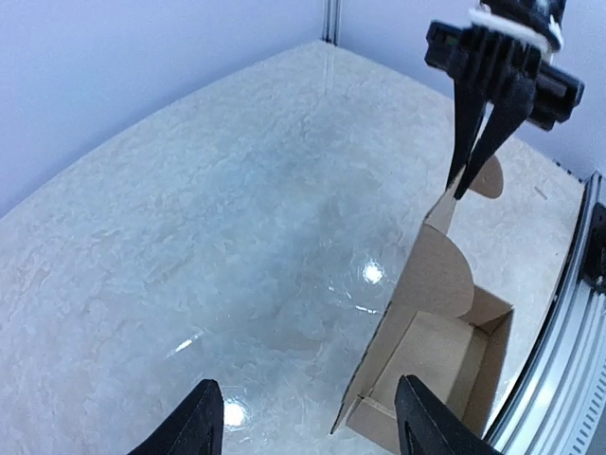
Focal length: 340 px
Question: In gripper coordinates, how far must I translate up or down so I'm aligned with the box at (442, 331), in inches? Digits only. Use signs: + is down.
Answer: 6.0

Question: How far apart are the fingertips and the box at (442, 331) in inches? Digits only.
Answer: 10.9

